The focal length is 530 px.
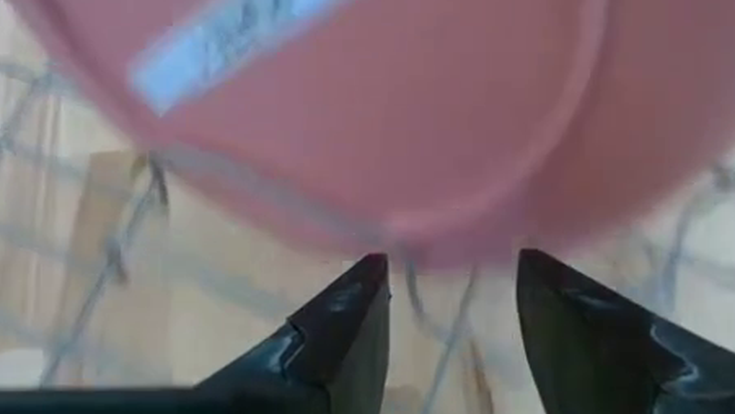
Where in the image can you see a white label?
(269, 18)

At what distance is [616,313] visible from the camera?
0.072 meters

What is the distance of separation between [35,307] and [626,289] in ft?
0.703

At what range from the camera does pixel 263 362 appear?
6.4 centimetres

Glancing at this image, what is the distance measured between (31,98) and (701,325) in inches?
10.72

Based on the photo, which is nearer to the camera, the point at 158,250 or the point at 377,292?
the point at 377,292

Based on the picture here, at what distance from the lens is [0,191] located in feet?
0.698

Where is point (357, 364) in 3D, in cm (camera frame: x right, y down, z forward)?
(-0.1, 2.0, 7.0)

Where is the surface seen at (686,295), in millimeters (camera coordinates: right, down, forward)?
(116, 32, 184)

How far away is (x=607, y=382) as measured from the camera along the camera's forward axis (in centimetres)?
6.9

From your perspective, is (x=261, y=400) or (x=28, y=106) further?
(x=28, y=106)

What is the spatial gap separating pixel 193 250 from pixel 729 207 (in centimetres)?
20.3

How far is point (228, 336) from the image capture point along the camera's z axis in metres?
0.194

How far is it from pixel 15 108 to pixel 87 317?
3.61 inches

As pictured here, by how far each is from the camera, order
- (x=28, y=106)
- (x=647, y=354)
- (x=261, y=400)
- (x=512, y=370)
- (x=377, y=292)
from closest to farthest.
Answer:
(x=261, y=400)
(x=647, y=354)
(x=377, y=292)
(x=512, y=370)
(x=28, y=106)

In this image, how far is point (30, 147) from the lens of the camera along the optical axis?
0.710 ft

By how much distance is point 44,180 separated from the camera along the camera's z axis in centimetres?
21.3

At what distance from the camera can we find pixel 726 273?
0.185 metres
